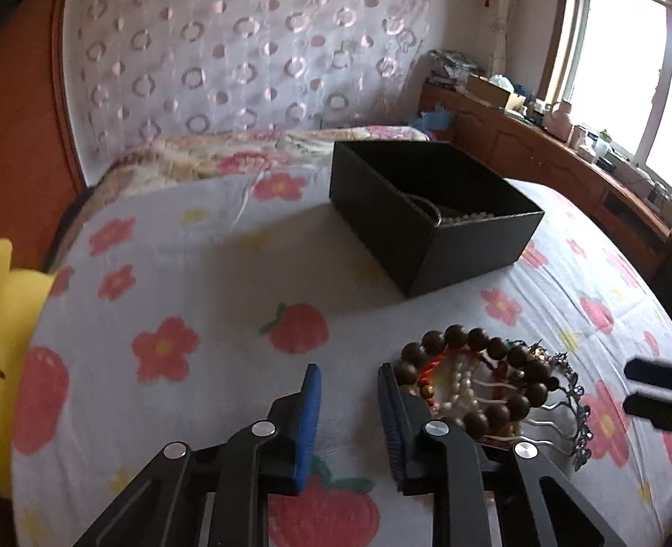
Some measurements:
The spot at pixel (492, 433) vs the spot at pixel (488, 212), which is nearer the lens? the spot at pixel (492, 433)
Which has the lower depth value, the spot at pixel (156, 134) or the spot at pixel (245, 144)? the spot at pixel (245, 144)
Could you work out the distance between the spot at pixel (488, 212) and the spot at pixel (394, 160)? 0.095 meters
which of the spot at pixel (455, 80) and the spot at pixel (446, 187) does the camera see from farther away the spot at pixel (455, 80)
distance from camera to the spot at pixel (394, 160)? 0.247 meters
